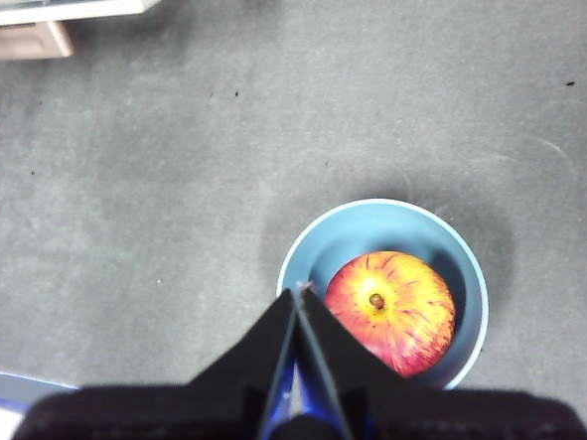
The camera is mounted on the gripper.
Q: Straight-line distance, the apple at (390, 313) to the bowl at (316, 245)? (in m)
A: 0.074 m
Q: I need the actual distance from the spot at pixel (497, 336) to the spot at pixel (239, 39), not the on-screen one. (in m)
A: 0.313 m
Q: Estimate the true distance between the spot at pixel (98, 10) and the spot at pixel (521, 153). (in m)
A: 0.301 m
